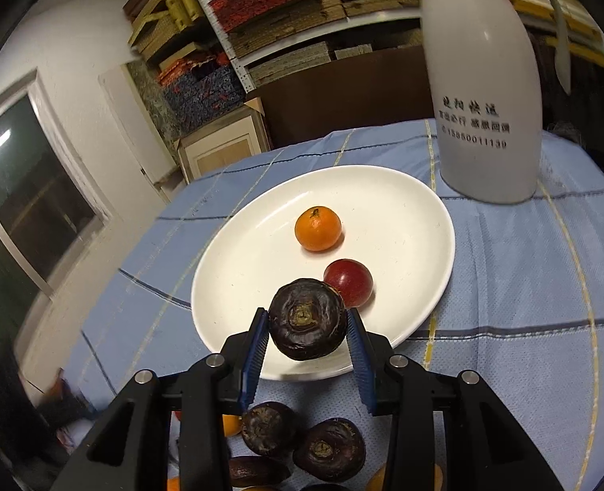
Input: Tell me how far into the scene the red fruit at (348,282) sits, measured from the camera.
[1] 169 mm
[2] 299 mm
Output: 1
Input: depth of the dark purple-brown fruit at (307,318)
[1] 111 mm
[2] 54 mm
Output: 1
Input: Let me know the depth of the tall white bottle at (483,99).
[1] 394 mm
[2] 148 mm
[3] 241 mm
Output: 2
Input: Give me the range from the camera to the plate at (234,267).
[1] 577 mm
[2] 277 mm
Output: 2
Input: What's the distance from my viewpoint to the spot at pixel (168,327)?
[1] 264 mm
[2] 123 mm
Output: 1
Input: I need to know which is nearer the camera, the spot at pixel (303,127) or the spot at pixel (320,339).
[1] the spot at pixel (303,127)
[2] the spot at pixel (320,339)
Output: 2
